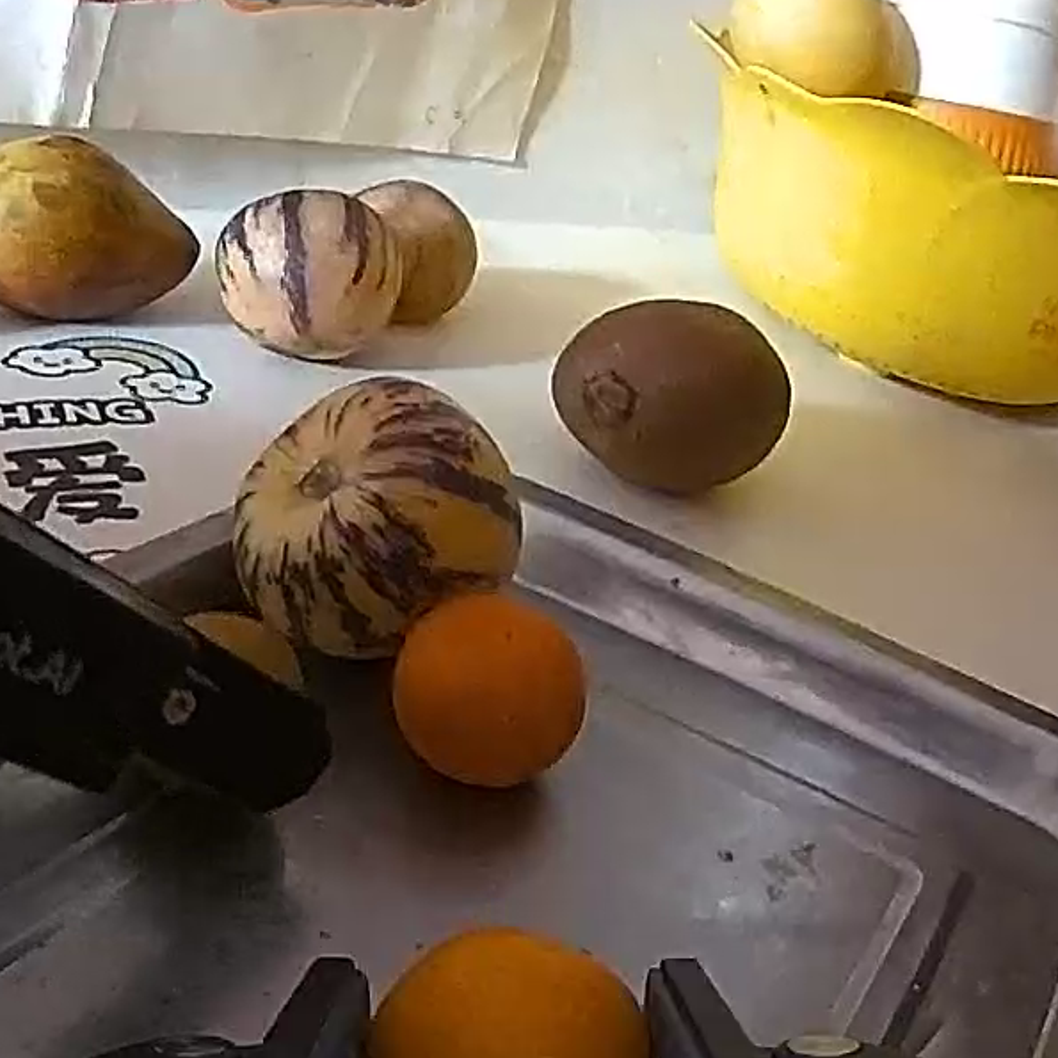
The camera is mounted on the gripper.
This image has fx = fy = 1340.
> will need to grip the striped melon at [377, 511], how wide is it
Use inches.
2.0in
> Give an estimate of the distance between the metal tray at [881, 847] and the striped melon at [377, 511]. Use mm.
107mm
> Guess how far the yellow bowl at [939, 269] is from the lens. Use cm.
39.8cm
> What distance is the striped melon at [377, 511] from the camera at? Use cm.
22.4cm
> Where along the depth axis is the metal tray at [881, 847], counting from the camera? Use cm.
23.3cm
